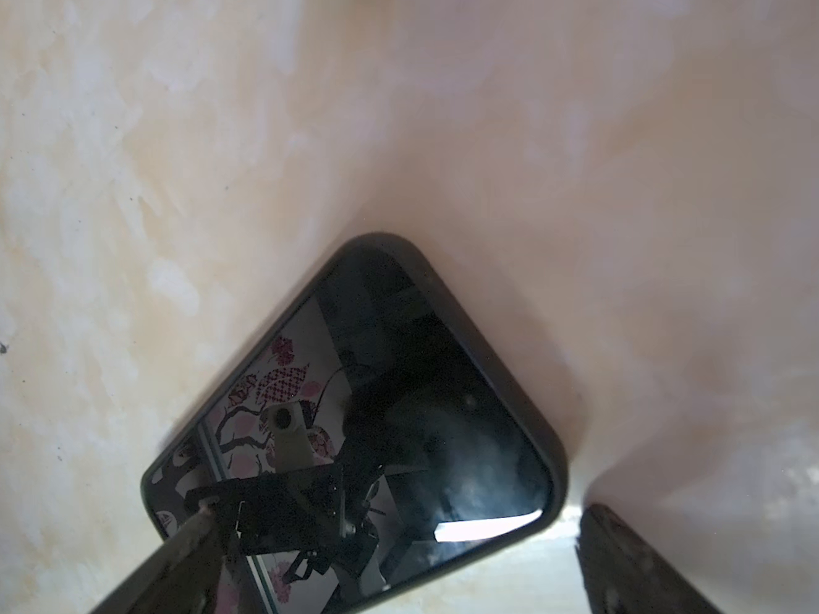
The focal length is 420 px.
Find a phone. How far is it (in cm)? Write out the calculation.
Position in the image: (376, 449)
Edges: (251, 352), (423, 582)
Size in pixels = √((423 − 251)² + (582 − 352)²) = 287 px
Real size ≈ 7.3 cm
Distance from the camera = focal length × real size / size in pixels = 420 × 7.3 / 287 = 10.7 cm
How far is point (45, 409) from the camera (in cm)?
20.2
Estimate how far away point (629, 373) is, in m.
0.087
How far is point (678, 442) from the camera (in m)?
0.086
